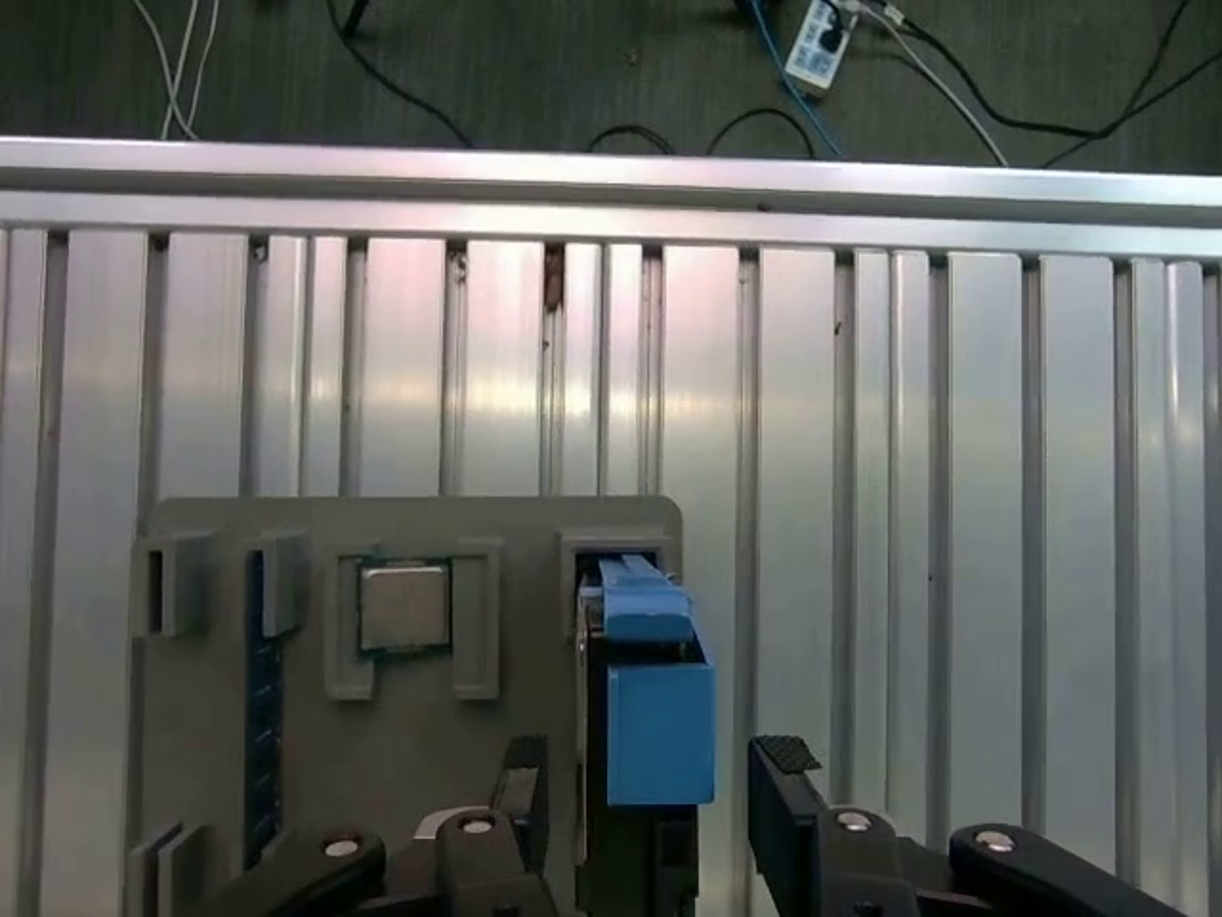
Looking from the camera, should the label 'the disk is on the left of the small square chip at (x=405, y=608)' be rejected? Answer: Yes
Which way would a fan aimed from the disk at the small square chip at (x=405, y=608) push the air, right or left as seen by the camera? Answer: Left
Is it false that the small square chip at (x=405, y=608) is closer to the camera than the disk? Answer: Yes
